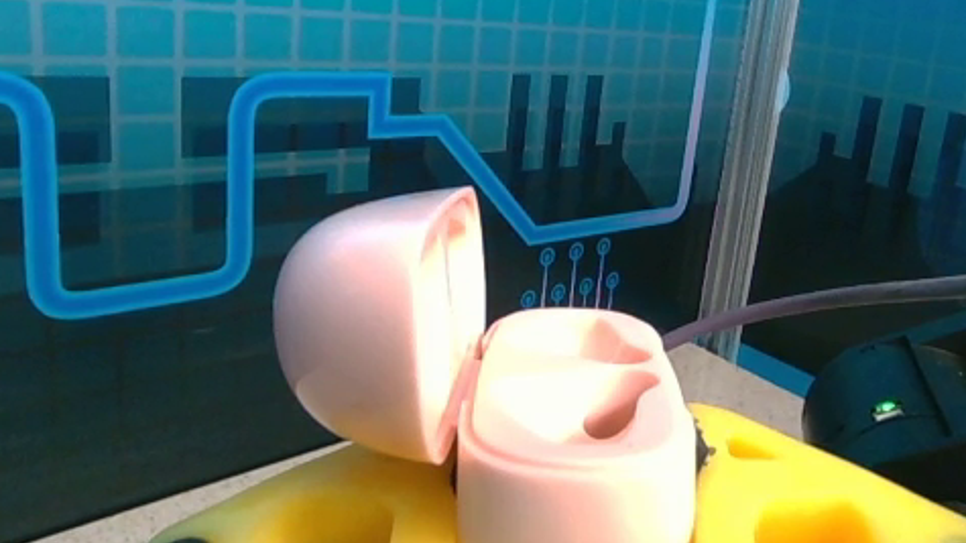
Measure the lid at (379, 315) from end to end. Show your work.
Real size: about 2.3 cm
Opposite edges: (372, 202), (389, 453)
Size in pixels = sqrt((389 - 372)^2 + (453 - 202)^2) = 252 px
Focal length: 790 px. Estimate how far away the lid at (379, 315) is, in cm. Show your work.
Depth = focal length * real size / size in pixels = 790 * 2.3 / 252 = 7.2 cm
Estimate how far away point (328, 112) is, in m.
0.565
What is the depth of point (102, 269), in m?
0.488
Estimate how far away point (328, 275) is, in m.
0.067
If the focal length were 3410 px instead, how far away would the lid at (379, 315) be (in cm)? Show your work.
Depth = focal length * real size / size in pixels = 3410 * 2.3 / 252 = 31.1 cm
